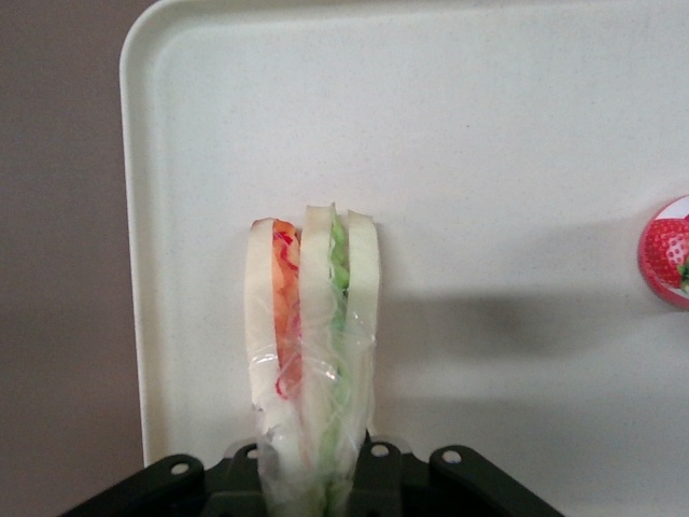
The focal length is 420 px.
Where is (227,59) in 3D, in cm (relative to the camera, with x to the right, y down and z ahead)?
(-5.6, -9.5, 19.3)

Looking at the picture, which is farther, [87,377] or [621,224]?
[87,377]

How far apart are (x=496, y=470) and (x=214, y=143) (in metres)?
0.174

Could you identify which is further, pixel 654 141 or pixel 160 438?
pixel 160 438

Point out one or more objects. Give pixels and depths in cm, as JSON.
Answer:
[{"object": "tray", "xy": [517, 163], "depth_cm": 18.4}, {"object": "sandwich", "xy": [312, 322], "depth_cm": 13.7}]

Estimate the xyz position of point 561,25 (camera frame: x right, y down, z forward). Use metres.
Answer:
(0.092, -0.103, 0.178)

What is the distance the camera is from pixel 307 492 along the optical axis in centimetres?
10.7

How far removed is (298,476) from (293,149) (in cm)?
13.8

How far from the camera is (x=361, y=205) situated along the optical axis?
0.631ft

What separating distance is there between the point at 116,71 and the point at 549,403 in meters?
0.259

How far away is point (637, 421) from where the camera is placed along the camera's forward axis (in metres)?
0.188

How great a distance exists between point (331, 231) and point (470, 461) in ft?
0.316

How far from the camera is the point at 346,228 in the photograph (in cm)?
18.8

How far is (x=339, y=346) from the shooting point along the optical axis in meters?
0.133

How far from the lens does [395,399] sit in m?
0.197

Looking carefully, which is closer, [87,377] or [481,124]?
[481,124]

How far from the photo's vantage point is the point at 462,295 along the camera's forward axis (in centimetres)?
19.1

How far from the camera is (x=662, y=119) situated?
0.580 feet
